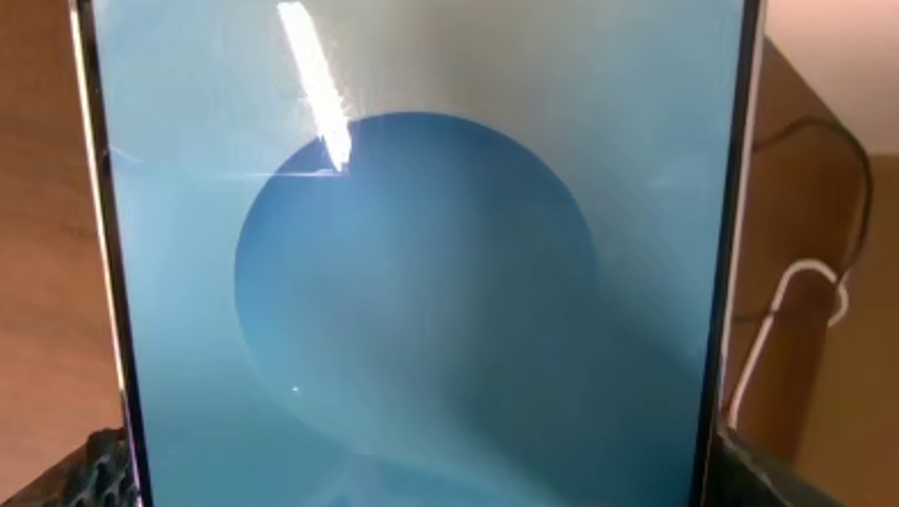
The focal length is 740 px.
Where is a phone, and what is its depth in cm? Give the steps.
Location: (416, 37)
Opposite edges: (101, 232), (735, 227)
Apparent span = √((735 − 101)² + (232 − 227)²) = 634 px
Real span ≈ 7.1 cm
Distance = focal length × real span ÷ apparent span = 740 × 7.1 ÷ 634 = 8.3 cm
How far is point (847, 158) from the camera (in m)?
0.941
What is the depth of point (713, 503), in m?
0.091
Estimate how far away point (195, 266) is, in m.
0.084
